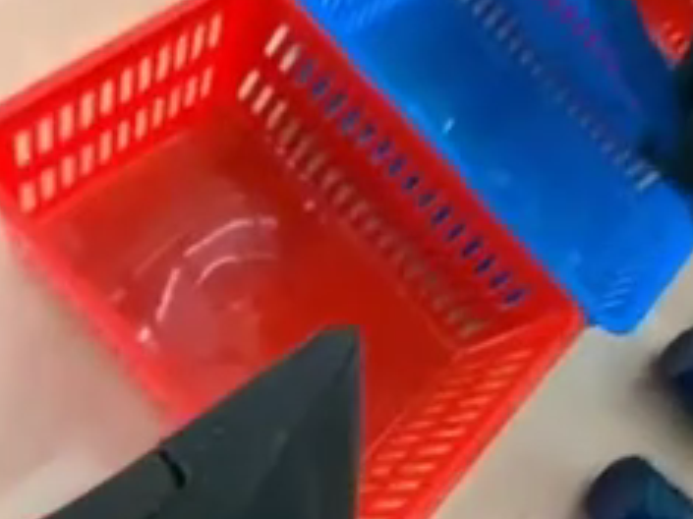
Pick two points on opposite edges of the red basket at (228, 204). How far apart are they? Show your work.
Actual size: about 15.0 cm
Edge pixels: (95, 52), (465, 466)
Size in pixels = sqrt((465 - 95)^2 + (466 - 52)^2) = 555 px
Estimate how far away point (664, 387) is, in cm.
36.9
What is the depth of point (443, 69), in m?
0.38
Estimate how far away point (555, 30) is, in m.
0.38
